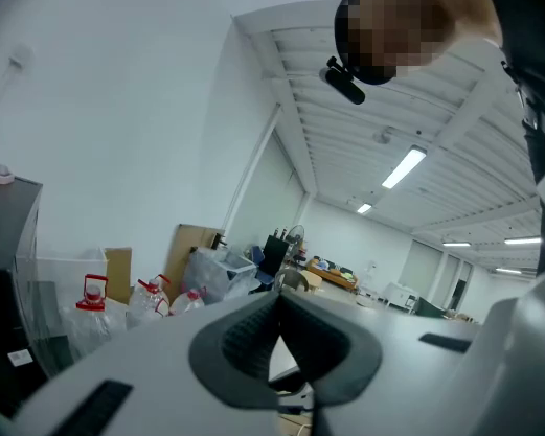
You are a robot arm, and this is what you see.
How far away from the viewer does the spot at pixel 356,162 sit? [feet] 8.7 ft
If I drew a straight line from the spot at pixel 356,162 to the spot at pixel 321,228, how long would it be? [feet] 10.8 ft
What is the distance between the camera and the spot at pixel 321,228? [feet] 18.4 ft
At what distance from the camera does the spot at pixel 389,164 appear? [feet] 7.1 ft
